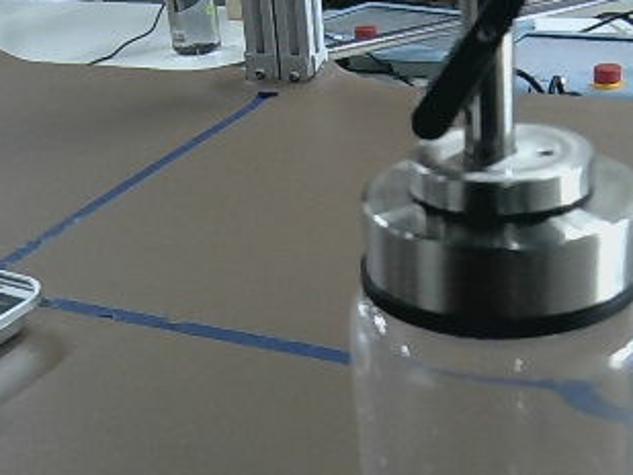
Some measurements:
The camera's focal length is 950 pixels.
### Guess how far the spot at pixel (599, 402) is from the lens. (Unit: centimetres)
16.1

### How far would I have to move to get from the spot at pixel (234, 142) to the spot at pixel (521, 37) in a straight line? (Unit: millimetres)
605

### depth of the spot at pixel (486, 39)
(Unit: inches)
6.1

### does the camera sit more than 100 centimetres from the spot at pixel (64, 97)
no

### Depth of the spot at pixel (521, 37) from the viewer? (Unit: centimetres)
119.5

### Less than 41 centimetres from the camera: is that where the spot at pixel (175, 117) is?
no

